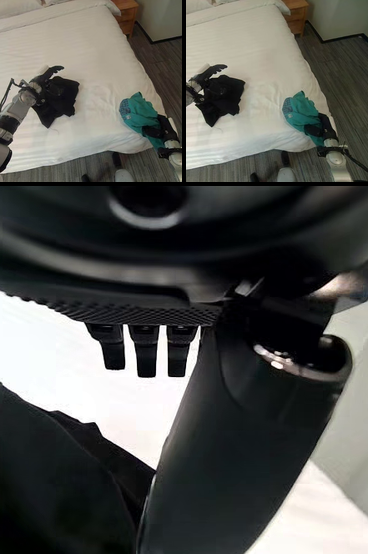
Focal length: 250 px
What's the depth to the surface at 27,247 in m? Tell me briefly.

0.052 m or so.

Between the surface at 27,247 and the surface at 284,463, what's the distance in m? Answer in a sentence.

It's about 0.077 m.

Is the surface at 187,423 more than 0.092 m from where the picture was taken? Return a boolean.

False

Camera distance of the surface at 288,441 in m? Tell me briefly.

0.061 m or so.

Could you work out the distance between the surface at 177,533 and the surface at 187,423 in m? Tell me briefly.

About 0.038 m, straight-line.

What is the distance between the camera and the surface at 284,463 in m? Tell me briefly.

Around 0.065 m.

